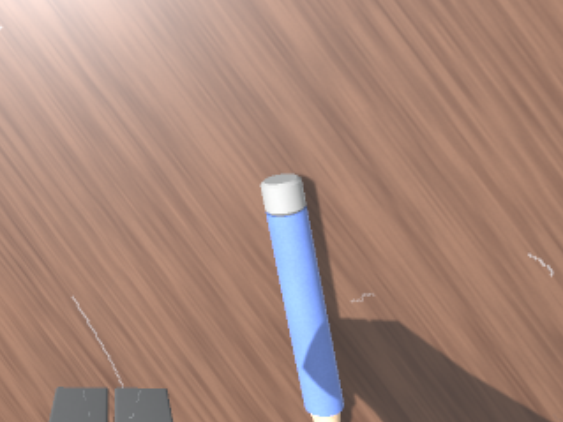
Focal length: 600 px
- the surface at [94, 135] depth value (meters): 0.183
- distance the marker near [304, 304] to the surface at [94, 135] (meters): 0.082
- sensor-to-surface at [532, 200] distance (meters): 0.187
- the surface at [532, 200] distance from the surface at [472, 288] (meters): 0.030
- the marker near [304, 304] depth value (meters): 0.187
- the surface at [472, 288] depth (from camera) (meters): 0.197
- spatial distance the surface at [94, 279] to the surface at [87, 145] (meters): 0.048
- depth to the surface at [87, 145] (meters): 0.184
